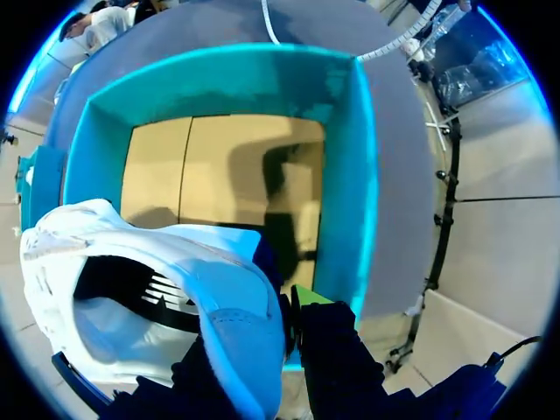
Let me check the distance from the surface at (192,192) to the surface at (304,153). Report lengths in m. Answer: My estimate is 0.177 m.
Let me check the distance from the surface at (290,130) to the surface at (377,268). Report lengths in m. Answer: My estimate is 0.255 m.
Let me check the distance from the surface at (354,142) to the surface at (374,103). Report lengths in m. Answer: My estimate is 0.212 m.
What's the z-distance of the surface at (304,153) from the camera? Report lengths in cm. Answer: 25.6 cm.
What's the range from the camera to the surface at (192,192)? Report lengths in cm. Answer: The depth is 25.6 cm.
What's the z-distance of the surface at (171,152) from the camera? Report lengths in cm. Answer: It's roughly 25.5 cm from the lens.
